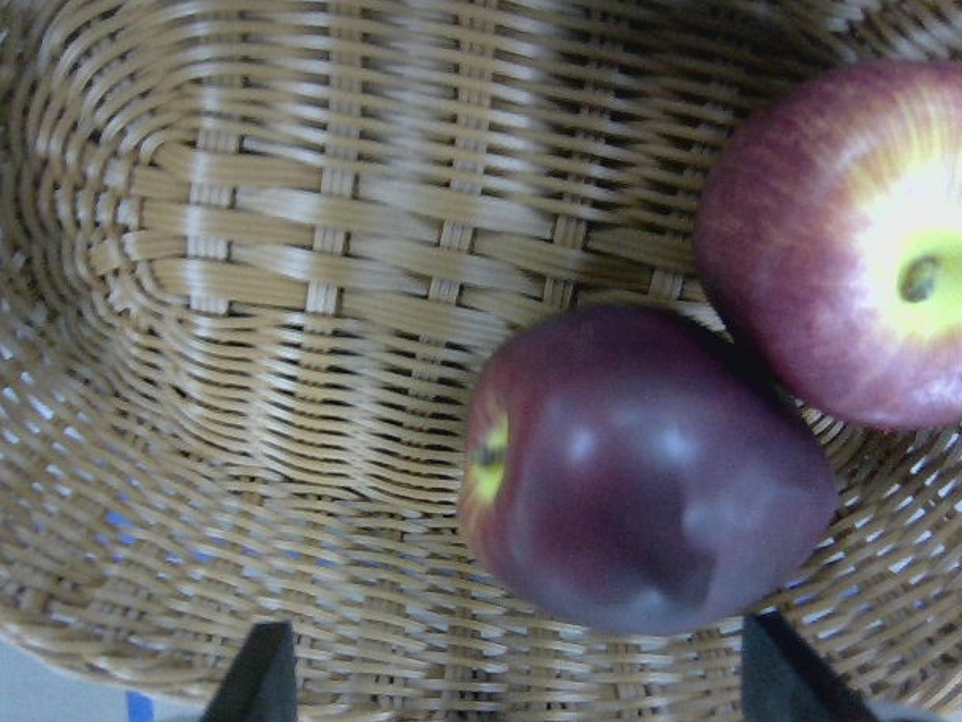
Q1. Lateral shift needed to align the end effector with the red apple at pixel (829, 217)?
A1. Right: 0.058 metres

